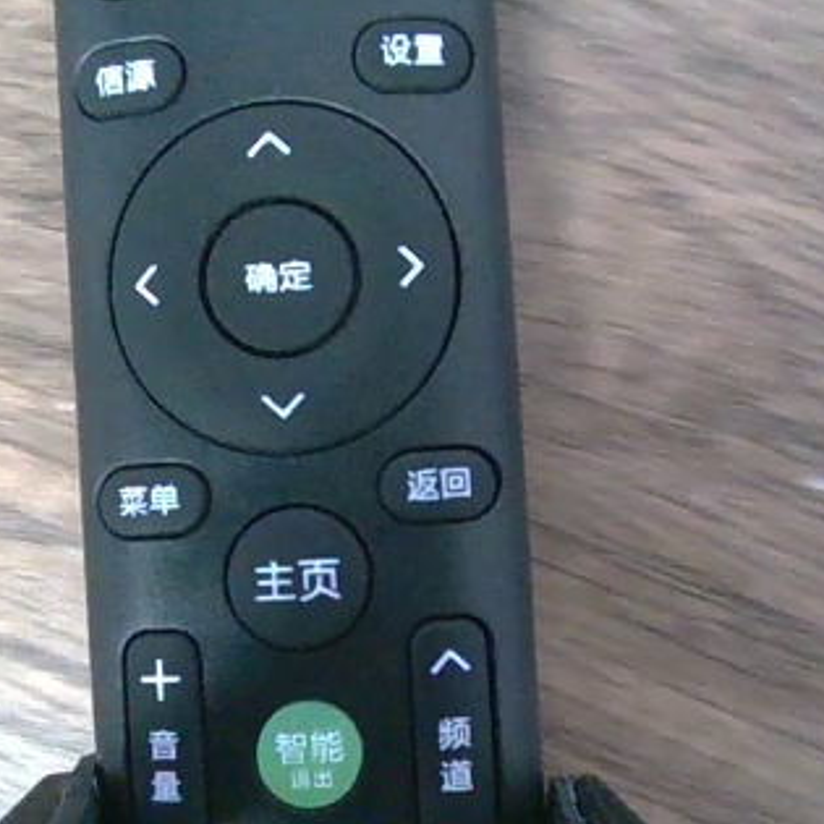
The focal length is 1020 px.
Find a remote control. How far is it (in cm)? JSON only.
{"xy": [307, 534], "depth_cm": 8.3}
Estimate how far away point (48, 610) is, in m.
0.105
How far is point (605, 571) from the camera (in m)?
0.097
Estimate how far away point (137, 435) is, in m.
0.085
